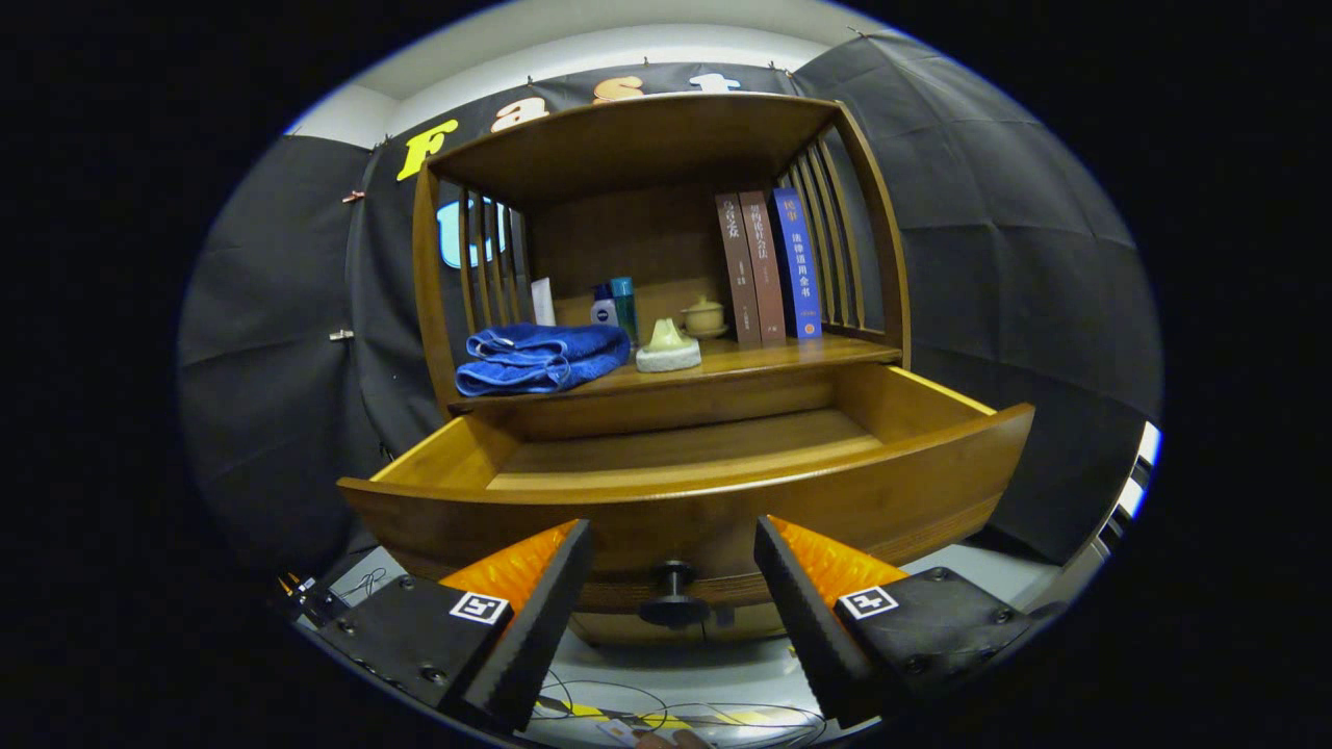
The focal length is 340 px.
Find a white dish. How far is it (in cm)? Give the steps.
Position in the image: (669, 350)
Edge pixels: (640, 348), (697, 340)
Span in the image = √((697 - 640)² + (348 - 340)²) = 58 px
Actual span ≈ 6.5 cm
Depth = focal length · actual span / span in the image = 340 · 6.5 / 58 = 38.1 cm
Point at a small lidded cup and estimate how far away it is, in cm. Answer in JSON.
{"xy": [705, 315], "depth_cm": 54.7}
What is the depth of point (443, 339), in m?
0.331
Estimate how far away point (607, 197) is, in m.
0.576
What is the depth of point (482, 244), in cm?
41.1
